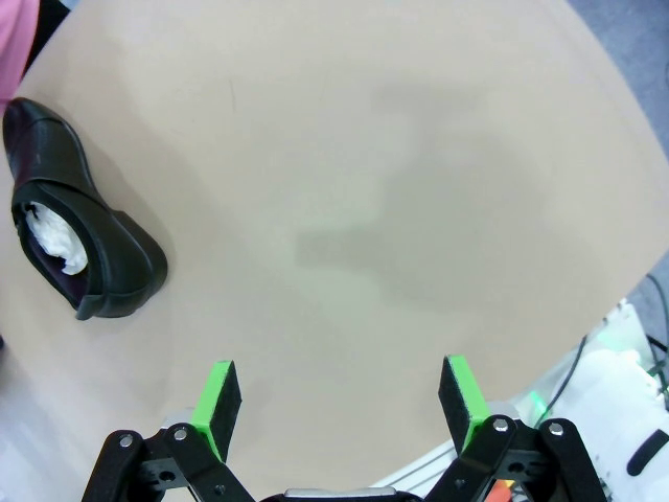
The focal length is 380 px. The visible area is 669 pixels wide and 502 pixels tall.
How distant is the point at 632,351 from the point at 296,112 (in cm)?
53.3

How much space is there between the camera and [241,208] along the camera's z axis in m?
0.302

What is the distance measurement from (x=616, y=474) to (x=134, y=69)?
24.75 inches

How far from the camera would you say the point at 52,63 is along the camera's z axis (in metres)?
0.285

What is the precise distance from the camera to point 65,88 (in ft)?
0.951

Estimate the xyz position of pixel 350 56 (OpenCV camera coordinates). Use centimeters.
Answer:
(1.1, -15.5, 27.2)

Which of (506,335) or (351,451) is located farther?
(351,451)

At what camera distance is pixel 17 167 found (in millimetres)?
235

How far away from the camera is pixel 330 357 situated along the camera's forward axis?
32.1 cm

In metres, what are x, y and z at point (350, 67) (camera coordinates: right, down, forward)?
(0.011, -0.146, 0.274)

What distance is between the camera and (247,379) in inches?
13.06

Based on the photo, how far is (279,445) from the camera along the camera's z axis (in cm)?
34.5

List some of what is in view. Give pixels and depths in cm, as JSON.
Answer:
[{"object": "shoe", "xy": [78, 241], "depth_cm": 25.0}]

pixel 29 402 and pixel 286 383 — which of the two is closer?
pixel 286 383

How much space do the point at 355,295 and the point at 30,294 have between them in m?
0.372

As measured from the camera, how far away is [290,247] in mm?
305

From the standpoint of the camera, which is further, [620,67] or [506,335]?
[620,67]

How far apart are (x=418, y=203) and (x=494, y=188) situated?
0.211 feet
